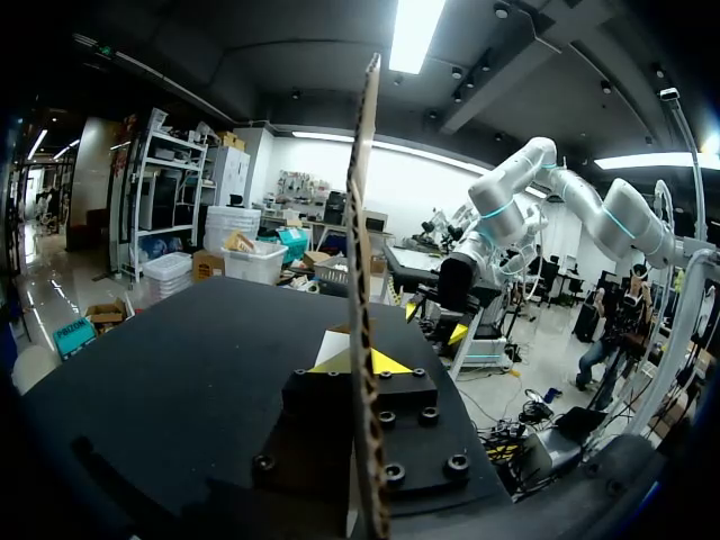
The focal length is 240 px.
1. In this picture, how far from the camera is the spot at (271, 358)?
37.0 cm
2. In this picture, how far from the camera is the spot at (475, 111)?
276.6 cm
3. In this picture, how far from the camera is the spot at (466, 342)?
143.2 cm
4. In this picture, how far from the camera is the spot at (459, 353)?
145.7 cm
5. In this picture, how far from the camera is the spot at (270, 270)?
128.1 cm
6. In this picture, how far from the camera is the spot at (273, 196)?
474.0 cm
